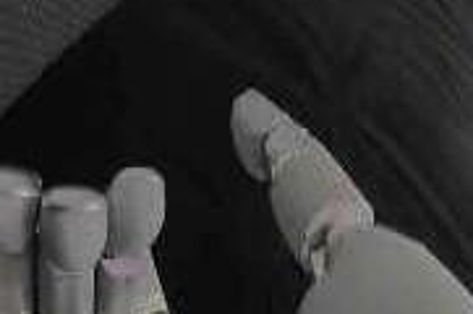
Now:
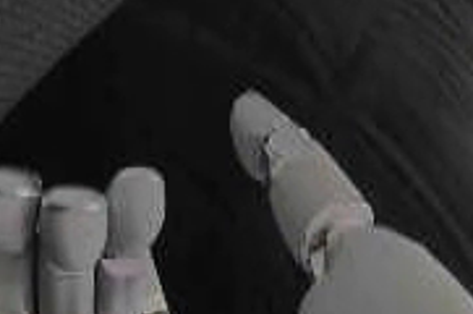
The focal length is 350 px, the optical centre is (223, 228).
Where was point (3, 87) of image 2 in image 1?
[2, 84]
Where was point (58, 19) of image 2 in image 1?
[57, 16]
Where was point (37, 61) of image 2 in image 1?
[36, 58]
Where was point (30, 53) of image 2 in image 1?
[28, 50]
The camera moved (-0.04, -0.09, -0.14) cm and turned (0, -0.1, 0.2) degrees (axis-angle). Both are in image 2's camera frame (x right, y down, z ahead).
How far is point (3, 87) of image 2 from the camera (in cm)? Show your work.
Match in image 1: (2, 84)
Lens distortion: too large to triangulate
Depth by eye: about 22.7 cm
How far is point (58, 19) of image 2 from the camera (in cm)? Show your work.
Match in image 1: (57, 16)
Lens distortion: too large to triangulate
Depth by eye: about 24.4 cm
